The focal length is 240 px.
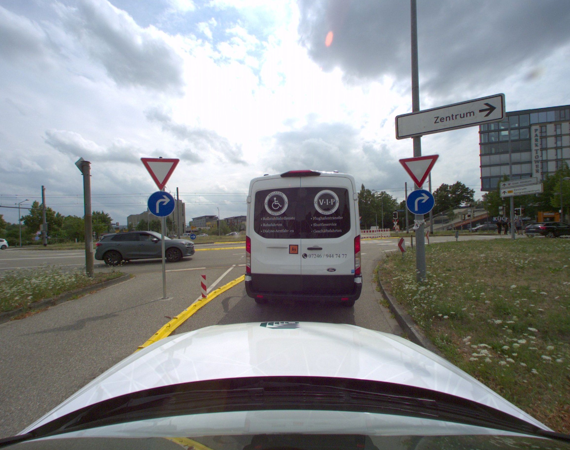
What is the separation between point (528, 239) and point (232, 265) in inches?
940

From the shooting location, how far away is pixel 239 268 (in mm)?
9342

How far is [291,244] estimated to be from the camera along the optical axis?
3976 millimetres

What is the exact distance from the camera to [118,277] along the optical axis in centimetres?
724

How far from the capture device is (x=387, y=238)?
88.1 ft

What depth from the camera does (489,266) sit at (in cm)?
755

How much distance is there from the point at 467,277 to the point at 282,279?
5.18 meters

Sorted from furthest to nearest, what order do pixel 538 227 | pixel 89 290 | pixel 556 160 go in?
pixel 556 160 → pixel 538 227 → pixel 89 290

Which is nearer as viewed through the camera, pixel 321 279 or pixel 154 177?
pixel 321 279

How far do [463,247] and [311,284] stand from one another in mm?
13995

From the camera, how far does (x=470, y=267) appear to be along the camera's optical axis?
22.6 ft

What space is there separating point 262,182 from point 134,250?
9875 mm

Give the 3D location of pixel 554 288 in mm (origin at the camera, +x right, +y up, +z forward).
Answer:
(5263, -1239, 4852)

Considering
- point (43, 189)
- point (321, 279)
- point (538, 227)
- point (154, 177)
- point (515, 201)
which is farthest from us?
point (515, 201)

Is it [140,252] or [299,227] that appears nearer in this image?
[299,227]

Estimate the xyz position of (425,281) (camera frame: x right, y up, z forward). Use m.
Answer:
(2.86, -1.14, 4.97)

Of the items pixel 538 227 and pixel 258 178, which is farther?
pixel 538 227

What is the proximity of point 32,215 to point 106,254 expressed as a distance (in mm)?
64925

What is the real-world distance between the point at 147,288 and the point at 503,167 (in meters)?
83.1

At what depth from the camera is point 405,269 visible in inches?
271

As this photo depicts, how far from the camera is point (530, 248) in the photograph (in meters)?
13.3

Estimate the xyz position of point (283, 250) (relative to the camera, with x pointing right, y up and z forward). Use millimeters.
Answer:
(-31, -422, 3987)

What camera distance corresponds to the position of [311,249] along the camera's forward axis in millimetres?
3922
